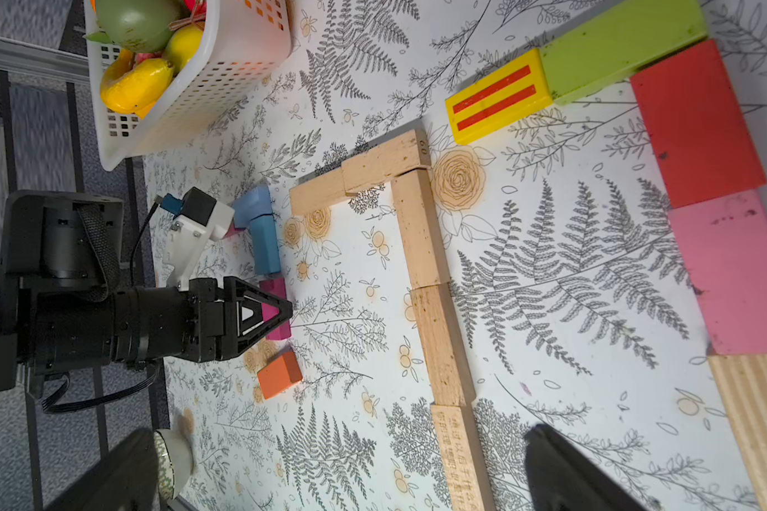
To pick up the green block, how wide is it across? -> 3.2 centimeters
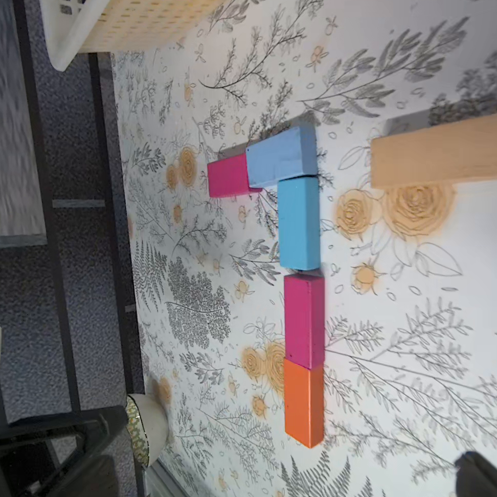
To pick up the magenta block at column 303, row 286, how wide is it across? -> 3.0 centimeters
